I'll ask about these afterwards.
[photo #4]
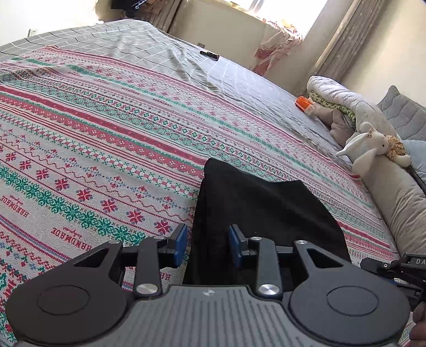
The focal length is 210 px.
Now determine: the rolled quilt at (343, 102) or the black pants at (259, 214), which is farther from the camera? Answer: The rolled quilt
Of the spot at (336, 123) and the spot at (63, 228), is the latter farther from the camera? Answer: No
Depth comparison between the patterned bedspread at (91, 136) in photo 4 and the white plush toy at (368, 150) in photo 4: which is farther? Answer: The white plush toy
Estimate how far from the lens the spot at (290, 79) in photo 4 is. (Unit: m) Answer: 2.084 metres
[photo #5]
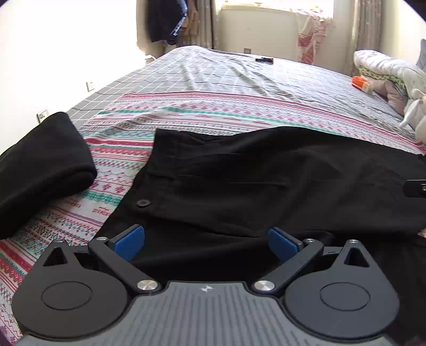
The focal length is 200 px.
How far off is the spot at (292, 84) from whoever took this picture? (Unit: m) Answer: 0.684 metres
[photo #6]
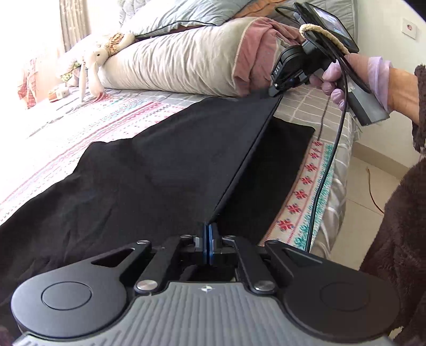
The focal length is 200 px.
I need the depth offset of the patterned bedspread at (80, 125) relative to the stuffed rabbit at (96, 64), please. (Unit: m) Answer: -0.126 metres
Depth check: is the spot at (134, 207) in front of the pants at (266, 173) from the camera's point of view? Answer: Yes
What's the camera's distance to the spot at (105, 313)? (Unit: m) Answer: 0.044 metres
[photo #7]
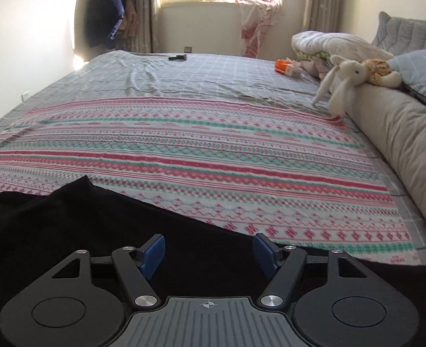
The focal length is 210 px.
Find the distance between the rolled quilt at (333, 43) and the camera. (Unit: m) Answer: 0.675 metres
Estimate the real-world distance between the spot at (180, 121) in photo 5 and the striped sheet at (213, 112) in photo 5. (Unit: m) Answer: 0.089 metres
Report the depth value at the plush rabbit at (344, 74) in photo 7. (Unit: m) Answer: 0.527 metres
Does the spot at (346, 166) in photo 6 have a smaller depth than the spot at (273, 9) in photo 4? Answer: Yes
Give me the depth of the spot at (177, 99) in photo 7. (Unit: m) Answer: 0.598 metres
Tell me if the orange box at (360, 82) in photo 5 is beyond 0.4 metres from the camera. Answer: Yes
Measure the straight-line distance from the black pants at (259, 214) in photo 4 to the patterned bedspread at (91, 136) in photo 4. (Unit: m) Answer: 0.226 metres
